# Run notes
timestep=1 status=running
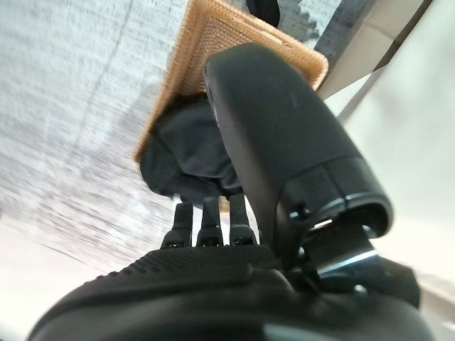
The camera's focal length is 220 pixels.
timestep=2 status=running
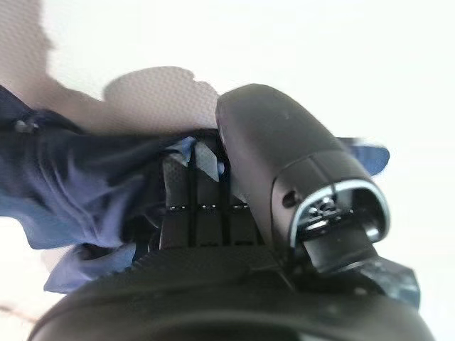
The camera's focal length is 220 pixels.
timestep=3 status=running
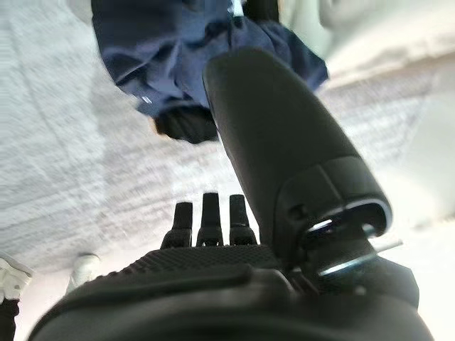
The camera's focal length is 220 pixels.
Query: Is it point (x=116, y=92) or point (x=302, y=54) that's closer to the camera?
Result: point (x=302, y=54)
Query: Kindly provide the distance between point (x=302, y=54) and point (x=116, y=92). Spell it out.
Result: twenty-seven inches
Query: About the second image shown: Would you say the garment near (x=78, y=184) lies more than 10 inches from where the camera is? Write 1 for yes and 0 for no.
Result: 0
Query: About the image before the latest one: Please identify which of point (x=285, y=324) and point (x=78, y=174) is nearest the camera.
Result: point (x=285, y=324)
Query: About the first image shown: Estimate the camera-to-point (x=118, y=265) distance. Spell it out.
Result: forty-seven inches
